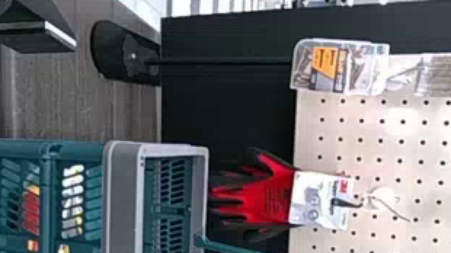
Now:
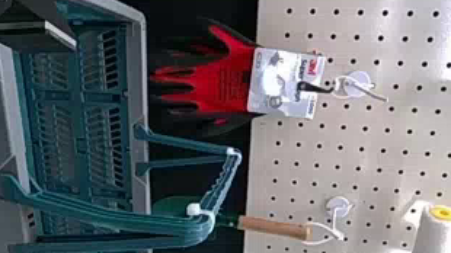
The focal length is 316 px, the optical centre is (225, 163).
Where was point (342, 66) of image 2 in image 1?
[368, 182]
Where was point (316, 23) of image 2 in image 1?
[344, 148]
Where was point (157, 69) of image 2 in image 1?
[215, 187]
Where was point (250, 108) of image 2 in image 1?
[291, 220]
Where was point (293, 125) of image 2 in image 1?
[327, 232]
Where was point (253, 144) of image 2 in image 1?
[291, 247]
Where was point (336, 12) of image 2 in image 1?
[360, 140]
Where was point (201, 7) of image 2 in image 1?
[245, 130]
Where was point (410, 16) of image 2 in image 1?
[423, 144]
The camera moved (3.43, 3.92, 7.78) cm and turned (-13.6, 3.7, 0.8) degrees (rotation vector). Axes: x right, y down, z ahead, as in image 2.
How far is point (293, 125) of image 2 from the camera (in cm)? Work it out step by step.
Match in image 1: (327, 232)
Lens distortion: small
With the camera's turn undone = (327, 232) rotated by (13.6, -3.7, -0.8) degrees = (303, 154)
Shift in y = 154 − 125 = 29 px
Pixels from centre = 154 − 163 = -9 px
Depth = (focal length × move down − pixels from centre × move ahead) ÷ shift = (316 × 3.92 − (-9) × 7.78) ÷ 29 = (1238.72 − (-70.02)) ÷ 29 = 1308.74 ÷ 29 = 45.1 cm
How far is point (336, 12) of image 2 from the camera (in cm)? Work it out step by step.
Match in image 1: (360, 140)
Lens distortion: small
With the camera's turn undone = (360, 140) rotated by (13.6, -3.7, -0.8) degrees = (341, 62)
Shift in y = 62 − 12 = 50 px
Pixels from centre = 62 − 163 = -101 px
Depth = (focal length × move down − pixels from centre × move ahead) ÷ shift = (316 × 3.92 − (-101) × 7.78) ÷ 50 = (1238.72 − (-785.78)) ÷ 50 = 2024.5 ÷ 50 = 40.5 cm
